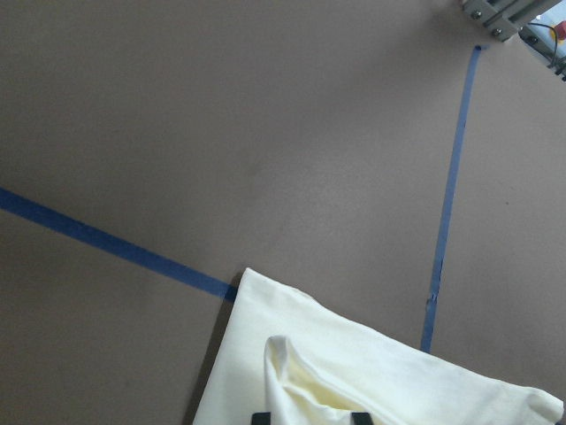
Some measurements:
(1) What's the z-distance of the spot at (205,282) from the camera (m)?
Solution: Roughly 0.249m.
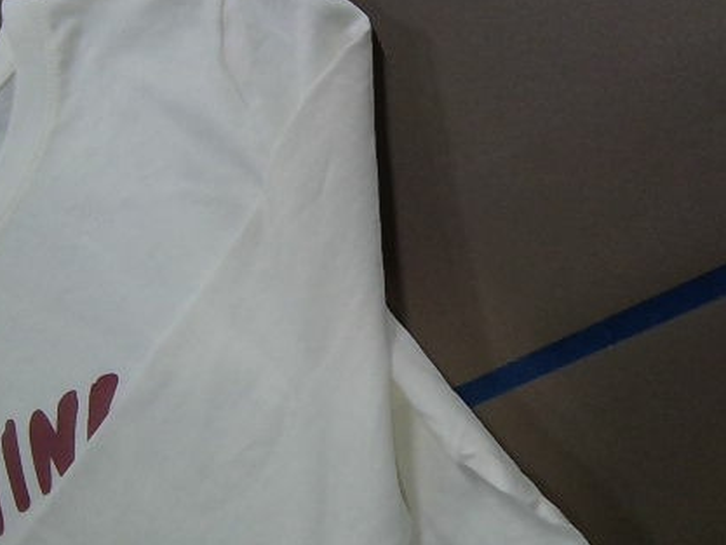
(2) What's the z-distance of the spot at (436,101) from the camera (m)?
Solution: Roughly 0.327m.
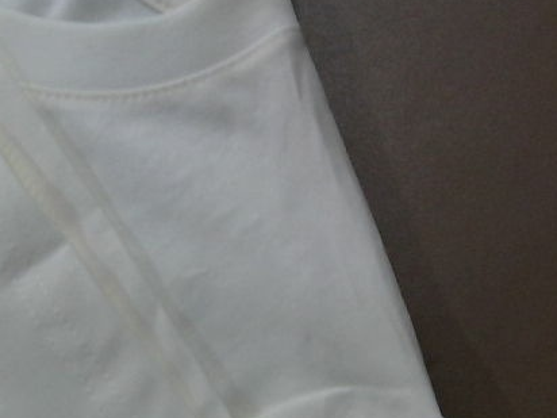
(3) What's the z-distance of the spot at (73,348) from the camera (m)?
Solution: Roughly 0.169m.
